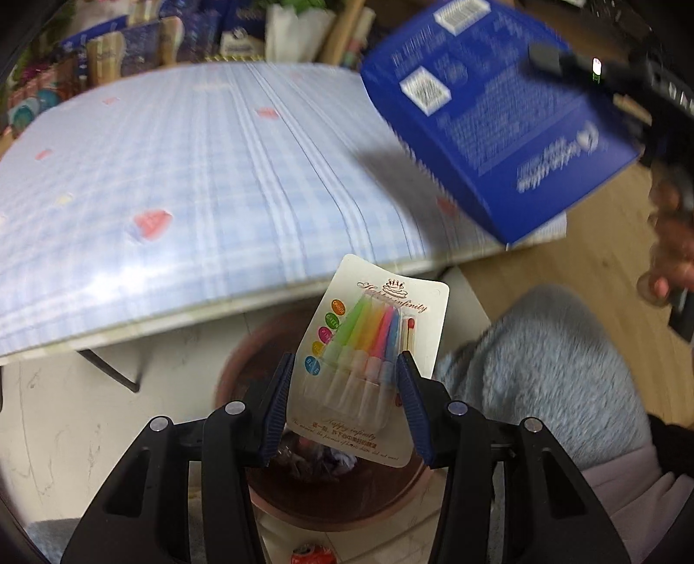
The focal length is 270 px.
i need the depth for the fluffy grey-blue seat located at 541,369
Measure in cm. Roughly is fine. 24 centimetres.
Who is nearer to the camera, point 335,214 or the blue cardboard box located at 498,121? The blue cardboard box located at 498,121.
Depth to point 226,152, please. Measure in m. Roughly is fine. 0.18 metres.
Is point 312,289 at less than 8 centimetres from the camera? No.
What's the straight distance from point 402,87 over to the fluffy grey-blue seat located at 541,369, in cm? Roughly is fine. 31 centimetres.
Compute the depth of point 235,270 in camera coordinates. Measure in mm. 141 millimetres.
